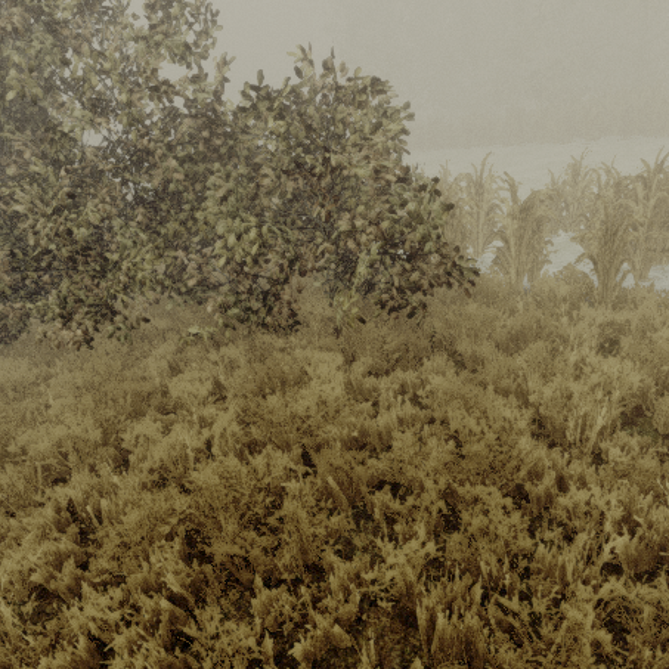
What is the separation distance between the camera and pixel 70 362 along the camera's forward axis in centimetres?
733

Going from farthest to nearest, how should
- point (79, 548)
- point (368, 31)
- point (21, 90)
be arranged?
point (368, 31)
point (21, 90)
point (79, 548)

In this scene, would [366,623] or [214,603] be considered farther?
[214,603]

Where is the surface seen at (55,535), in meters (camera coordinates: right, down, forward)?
(-2.48, 1.79, 3.92)

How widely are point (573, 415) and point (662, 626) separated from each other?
207cm

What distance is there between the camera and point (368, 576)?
2873 mm

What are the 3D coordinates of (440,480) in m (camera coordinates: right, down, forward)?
(0.78, 1.09, 3.43)

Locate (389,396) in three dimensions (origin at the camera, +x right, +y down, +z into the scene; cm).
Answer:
(63, 76, 557)

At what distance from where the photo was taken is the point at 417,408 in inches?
193

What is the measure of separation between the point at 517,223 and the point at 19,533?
7249mm

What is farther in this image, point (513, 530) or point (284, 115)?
point (284, 115)

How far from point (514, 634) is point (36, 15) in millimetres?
7352

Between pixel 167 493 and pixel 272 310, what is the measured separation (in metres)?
3.26

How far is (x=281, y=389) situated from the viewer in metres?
5.46

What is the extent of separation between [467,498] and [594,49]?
34374 millimetres

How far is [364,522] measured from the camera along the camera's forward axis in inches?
151

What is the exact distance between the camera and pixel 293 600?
3.05 meters

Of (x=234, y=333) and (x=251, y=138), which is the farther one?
(x=234, y=333)

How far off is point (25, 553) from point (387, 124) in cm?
636

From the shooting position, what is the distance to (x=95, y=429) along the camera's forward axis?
16.8 ft

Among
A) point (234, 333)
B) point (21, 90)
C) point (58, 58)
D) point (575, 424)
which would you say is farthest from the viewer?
point (234, 333)
